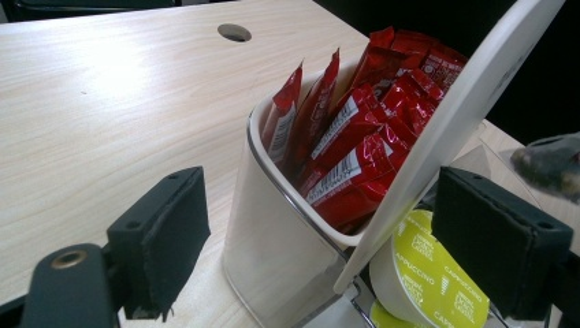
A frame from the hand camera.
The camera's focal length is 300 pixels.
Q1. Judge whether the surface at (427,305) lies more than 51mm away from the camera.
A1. yes

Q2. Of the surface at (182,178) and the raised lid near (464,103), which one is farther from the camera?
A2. surface at (182,178)

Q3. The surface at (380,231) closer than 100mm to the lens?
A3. yes

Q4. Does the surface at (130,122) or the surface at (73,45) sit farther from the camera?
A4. surface at (73,45)

